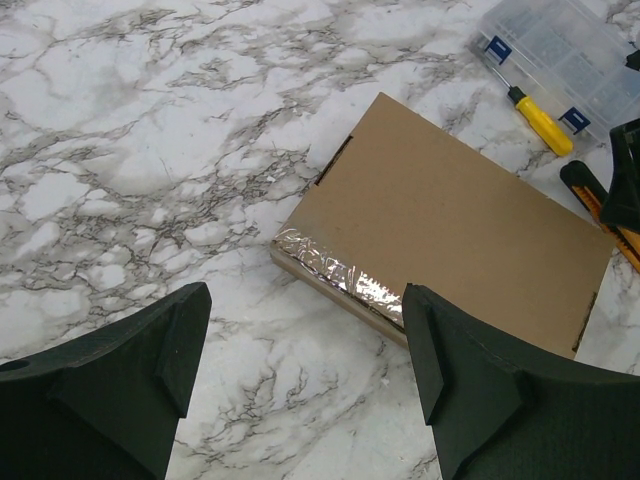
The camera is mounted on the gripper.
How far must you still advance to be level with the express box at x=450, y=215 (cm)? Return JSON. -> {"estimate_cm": 15.7}
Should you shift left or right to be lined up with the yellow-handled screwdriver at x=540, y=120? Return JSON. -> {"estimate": "right"}
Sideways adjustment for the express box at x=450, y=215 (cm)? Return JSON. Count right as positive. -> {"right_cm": 11.8}
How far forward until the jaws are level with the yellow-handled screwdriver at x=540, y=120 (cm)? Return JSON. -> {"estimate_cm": 31.8}
